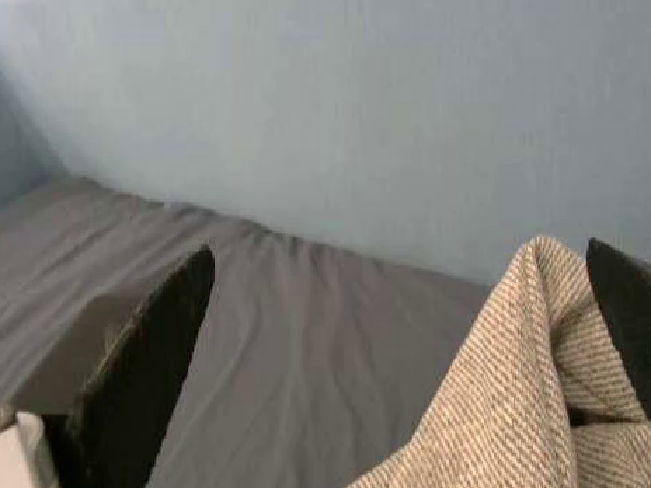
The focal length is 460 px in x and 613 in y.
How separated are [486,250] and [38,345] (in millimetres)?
662

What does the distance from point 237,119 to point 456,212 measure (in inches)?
14.90

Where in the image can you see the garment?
(521, 469)

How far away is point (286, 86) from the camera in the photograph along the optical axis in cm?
67.4

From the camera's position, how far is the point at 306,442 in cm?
48.0

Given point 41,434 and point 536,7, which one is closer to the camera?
point 41,434

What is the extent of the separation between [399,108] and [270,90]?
21.5 centimetres

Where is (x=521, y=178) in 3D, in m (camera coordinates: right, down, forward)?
(0.232, -0.058, 0.525)

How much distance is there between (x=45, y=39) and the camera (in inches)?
39.51

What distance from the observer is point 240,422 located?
0.521 m

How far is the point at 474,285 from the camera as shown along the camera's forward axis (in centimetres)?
61.9

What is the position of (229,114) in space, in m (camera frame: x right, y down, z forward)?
(-0.157, -0.160, 0.774)

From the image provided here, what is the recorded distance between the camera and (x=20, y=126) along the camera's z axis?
119.5 cm

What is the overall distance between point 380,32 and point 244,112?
0.927ft

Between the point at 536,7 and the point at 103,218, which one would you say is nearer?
the point at 536,7

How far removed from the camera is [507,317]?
1.072ft

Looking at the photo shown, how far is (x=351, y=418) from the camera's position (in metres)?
0.486

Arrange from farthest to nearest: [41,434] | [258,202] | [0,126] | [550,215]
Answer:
1. [0,126]
2. [258,202]
3. [550,215]
4. [41,434]
